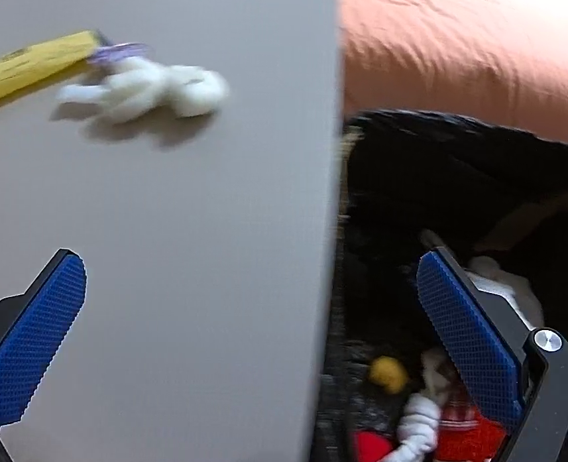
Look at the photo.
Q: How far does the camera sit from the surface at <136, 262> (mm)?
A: 194 mm.
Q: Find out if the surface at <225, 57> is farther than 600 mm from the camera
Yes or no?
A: No.
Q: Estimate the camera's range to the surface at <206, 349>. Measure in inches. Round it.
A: 7 in.
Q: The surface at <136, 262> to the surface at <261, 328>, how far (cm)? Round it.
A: 7 cm.
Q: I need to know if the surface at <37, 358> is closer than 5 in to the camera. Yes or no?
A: Yes.
